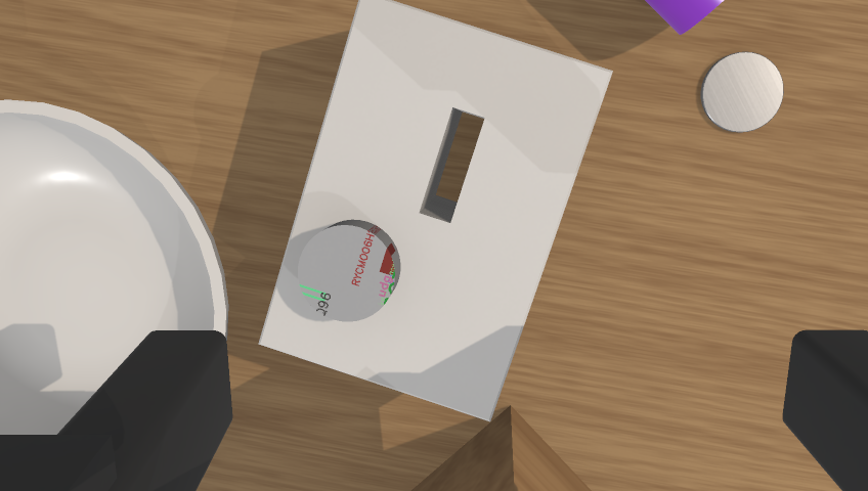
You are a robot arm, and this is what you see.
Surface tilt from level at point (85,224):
0°
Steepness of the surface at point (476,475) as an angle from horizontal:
90°
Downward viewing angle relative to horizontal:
80°
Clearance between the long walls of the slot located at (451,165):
0.7 centimetres
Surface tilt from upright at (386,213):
90°
